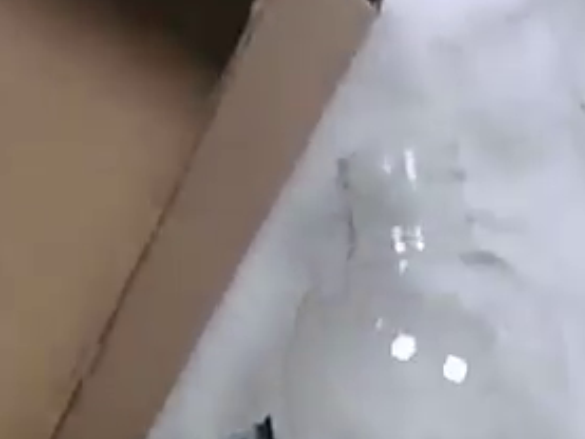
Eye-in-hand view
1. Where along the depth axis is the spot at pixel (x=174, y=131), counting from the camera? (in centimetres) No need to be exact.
Approximately 18 cm
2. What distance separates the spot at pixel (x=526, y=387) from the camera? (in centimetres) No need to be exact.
Approximately 16 cm
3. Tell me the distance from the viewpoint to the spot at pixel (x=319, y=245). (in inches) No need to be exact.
Approximately 7 in
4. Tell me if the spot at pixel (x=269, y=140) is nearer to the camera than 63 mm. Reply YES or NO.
NO
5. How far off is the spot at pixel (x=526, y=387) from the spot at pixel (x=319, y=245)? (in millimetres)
Approximately 44 mm
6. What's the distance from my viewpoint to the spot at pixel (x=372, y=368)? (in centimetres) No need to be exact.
Approximately 16 cm
